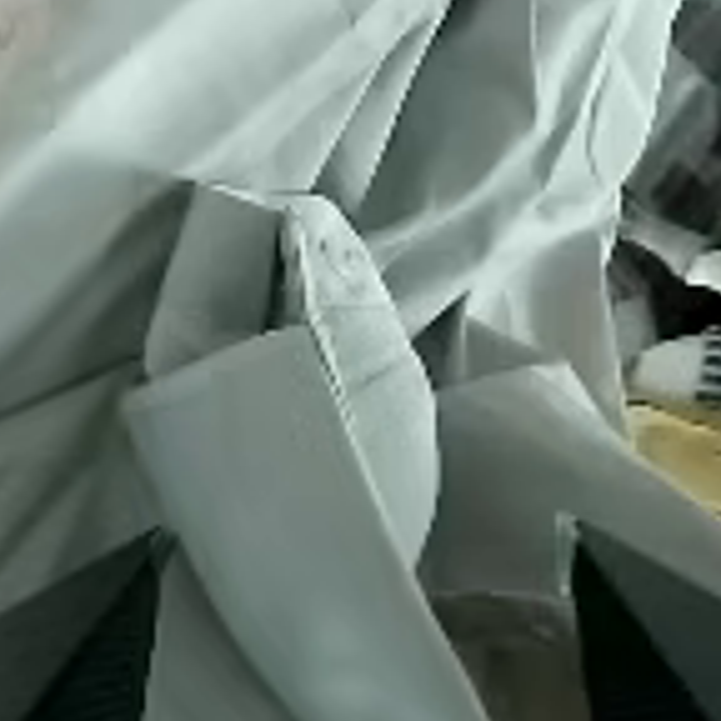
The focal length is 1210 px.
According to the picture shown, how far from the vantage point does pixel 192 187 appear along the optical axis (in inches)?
10.29

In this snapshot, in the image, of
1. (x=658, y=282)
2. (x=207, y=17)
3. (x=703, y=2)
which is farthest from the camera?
(x=658, y=282)

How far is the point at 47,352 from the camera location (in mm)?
263

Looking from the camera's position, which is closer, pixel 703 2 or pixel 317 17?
pixel 317 17

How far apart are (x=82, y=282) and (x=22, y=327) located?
0.63 inches

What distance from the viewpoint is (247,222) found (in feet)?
0.866

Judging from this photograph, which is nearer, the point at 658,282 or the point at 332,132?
the point at 332,132

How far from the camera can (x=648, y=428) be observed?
105.6cm

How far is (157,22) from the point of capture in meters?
0.226

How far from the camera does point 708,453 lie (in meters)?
1.030

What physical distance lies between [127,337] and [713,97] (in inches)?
22.03

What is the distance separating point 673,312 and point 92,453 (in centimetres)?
81.3

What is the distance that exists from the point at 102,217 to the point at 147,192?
11 millimetres

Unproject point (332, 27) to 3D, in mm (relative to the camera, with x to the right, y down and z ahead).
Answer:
(-6, -70, 256)

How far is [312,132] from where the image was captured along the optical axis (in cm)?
27.9

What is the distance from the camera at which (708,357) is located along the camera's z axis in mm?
1046

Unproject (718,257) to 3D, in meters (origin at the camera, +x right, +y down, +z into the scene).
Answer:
(0.294, -0.084, 0.995)

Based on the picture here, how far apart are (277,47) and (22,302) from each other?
0.246ft

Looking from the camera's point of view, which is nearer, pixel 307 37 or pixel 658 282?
pixel 307 37

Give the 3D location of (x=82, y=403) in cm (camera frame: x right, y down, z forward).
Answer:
(-6.5, 1.0, 27.9)

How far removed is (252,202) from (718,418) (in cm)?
84.5

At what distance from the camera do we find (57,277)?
0.252 m

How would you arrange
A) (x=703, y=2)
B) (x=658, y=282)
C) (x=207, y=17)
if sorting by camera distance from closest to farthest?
(x=207, y=17), (x=703, y=2), (x=658, y=282)
